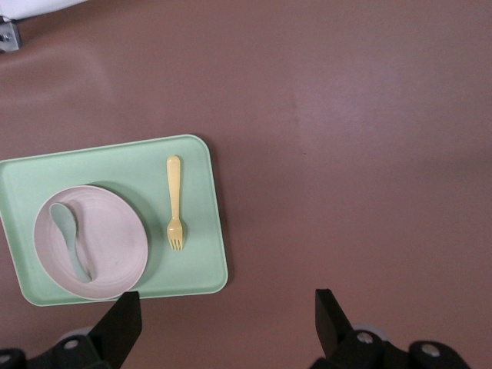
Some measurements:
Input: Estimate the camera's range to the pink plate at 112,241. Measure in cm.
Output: 50.7cm
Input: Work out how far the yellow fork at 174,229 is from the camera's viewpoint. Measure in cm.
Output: 49.0cm
